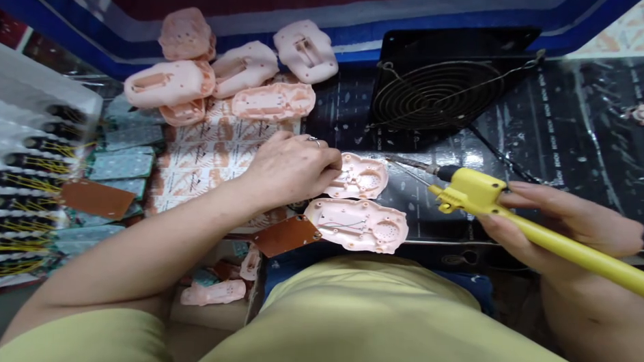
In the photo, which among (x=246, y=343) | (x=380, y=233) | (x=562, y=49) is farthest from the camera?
(x=562, y=49)

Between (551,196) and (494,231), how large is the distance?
1.77 inches

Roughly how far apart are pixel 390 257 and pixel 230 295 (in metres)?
0.516

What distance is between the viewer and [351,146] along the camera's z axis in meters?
0.291

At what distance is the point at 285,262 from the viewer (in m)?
0.407

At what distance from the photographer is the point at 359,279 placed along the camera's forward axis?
10.29 inches

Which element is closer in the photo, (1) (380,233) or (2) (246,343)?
(2) (246,343)

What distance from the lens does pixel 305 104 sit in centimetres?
30.4

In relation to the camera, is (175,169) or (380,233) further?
(175,169)

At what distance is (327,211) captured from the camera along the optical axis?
0.843 ft

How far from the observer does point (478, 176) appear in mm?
173

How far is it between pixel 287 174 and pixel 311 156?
30 mm

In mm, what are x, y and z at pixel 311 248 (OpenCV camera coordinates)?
(-20, 169, 397)

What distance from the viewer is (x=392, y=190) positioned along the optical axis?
0.875 feet

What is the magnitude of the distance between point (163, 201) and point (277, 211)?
6.46 inches

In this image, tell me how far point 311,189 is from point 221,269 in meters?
0.635

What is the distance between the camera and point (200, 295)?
0.601 meters

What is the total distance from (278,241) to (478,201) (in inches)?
8.25

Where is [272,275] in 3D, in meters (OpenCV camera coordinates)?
(-0.100, 0.252, 0.417)

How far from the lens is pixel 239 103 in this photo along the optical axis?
323mm

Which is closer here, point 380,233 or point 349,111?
point 380,233

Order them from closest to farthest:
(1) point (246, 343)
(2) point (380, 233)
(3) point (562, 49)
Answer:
(1) point (246, 343), (2) point (380, 233), (3) point (562, 49)

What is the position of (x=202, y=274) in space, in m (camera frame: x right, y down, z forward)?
(-0.370, 0.385, 0.644)
